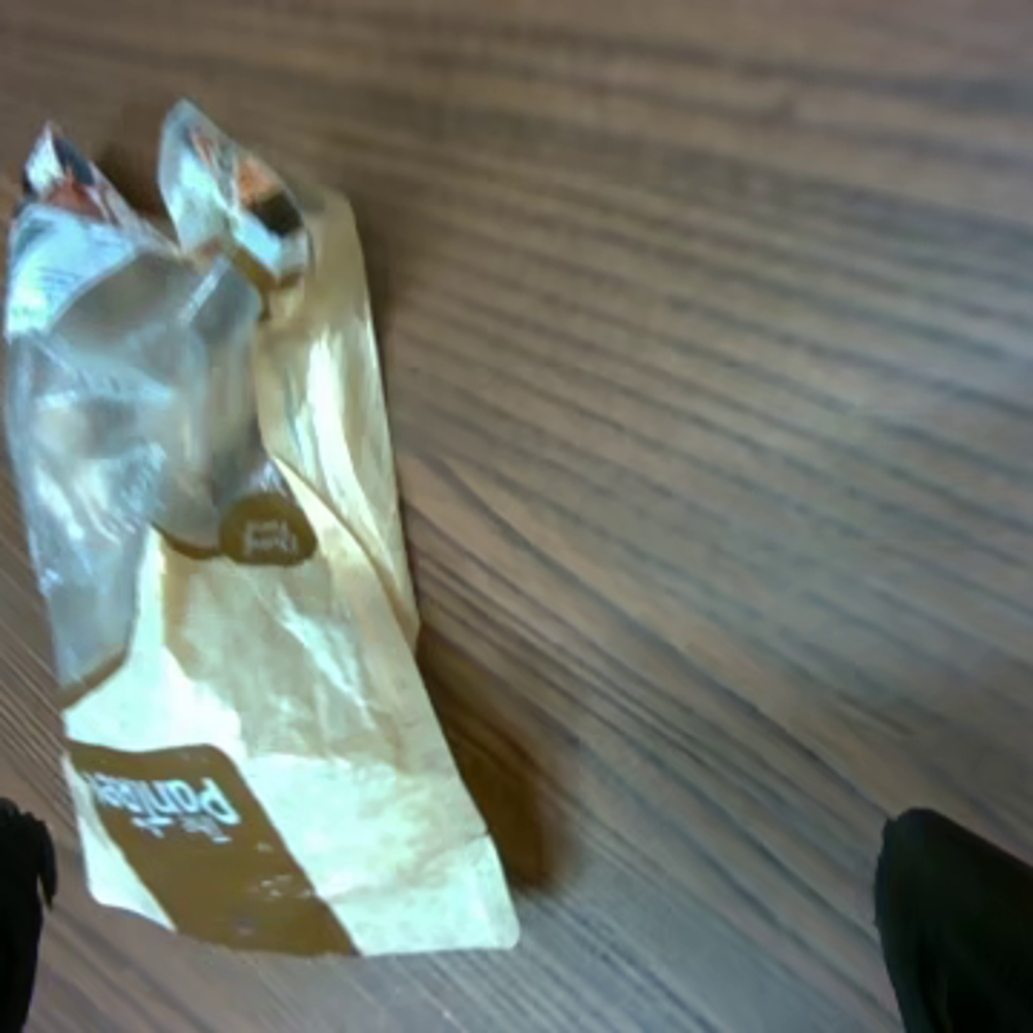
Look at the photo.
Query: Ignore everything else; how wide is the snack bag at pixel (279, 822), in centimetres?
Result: Approximately 8.6 centimetres.
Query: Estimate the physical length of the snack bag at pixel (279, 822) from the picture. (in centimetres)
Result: Best guess, 17.7 centimetres.
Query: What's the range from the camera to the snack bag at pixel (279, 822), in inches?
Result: Its depth is about 8.0 inches.
